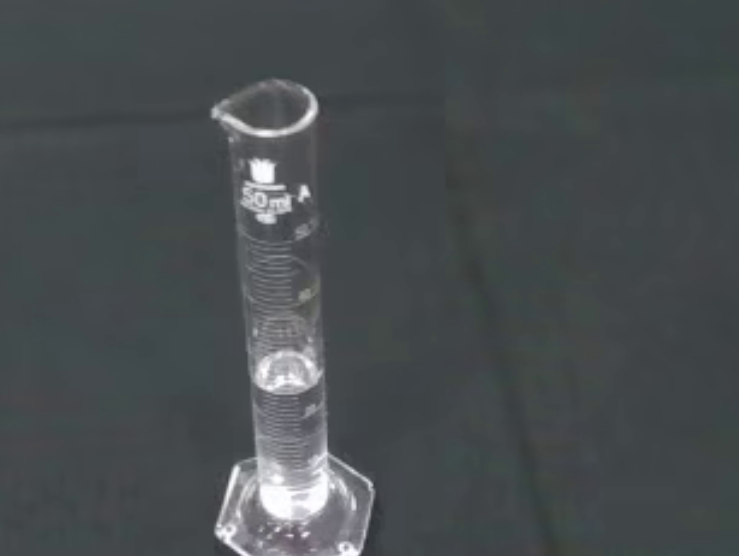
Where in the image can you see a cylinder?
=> (285, 350)
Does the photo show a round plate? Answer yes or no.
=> no
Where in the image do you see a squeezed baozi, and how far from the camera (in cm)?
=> I don't see the squeezed baozi anywhere in the frame.
